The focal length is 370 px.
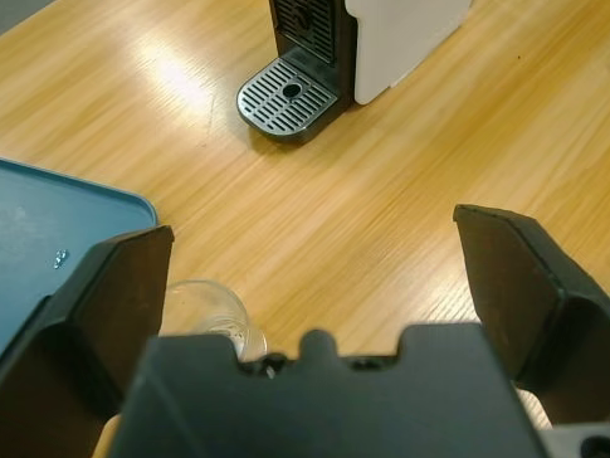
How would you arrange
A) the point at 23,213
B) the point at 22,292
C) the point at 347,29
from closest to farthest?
1. the point at 347,29
2. the point at 22,292
3. the point at 23,213

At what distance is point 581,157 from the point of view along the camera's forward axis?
0.344 m

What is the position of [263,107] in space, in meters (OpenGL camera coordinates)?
(-0.039, 0.115, -0.364)

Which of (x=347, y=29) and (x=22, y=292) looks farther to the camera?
(x=22, y=292)

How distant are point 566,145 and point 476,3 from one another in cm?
21.0

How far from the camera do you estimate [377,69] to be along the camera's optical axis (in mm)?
357

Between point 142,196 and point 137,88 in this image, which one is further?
point 137,88

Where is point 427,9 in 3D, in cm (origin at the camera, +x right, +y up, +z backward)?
(11.1, 19.9, -35.0)

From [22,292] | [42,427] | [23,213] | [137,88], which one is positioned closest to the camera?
[42,427]

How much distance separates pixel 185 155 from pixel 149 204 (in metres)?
0.065

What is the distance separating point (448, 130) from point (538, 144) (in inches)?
3.33

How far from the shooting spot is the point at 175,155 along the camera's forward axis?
380mm

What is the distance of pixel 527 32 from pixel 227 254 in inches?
15.93

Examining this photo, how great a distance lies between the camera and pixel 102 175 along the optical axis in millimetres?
376

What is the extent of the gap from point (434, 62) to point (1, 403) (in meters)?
0.446

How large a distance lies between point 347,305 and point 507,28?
36.3 centimetres

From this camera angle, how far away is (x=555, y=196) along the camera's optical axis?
0.328 m

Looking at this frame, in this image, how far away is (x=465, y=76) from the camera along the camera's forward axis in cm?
39.6

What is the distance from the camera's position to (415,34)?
364 millimetres

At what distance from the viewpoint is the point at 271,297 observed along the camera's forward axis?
1.013ft

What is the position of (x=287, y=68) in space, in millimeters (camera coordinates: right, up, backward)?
(-17, 158, -382)

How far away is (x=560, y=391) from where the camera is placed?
7.8cm

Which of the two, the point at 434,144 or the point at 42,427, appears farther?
the point at 434,144
